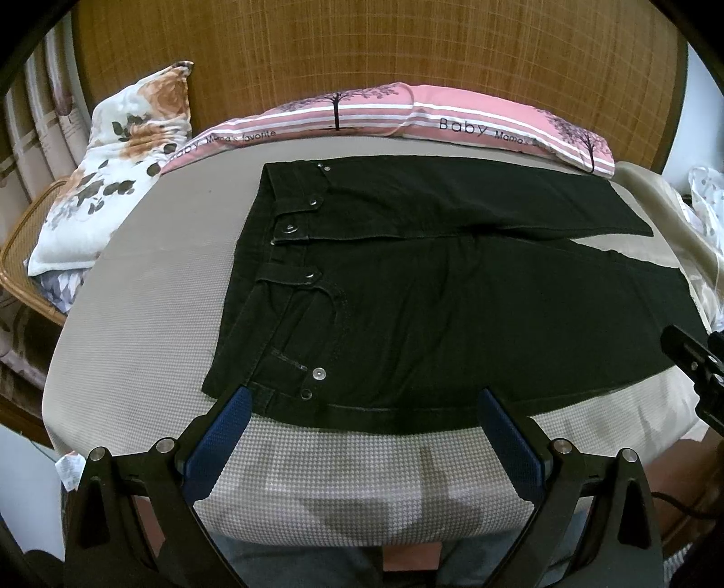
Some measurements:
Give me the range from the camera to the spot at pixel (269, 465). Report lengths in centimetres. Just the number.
16.7
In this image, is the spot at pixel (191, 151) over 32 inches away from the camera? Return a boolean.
False
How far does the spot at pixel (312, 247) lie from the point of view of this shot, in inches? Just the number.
10.9
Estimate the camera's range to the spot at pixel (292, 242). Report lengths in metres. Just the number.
0.280
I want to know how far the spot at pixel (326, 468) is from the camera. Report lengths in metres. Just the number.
0.168
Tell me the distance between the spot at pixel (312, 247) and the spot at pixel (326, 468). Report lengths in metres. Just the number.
0.205
